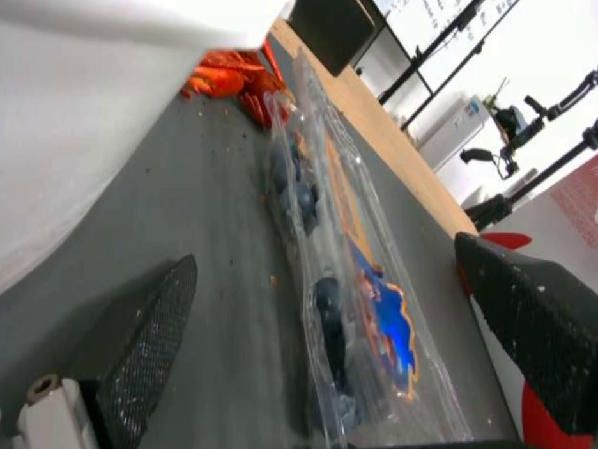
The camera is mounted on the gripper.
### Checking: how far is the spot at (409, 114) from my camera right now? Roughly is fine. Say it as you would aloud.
Two hundred sixty-six centimetres.

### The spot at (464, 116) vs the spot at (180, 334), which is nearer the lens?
The spot at (180, 334).

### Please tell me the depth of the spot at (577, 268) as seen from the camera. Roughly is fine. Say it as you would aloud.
Thirty-four centimetres.

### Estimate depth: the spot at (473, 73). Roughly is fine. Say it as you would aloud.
Two hundred forty-eight centimetres.

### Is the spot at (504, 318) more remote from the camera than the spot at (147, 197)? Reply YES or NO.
NO.

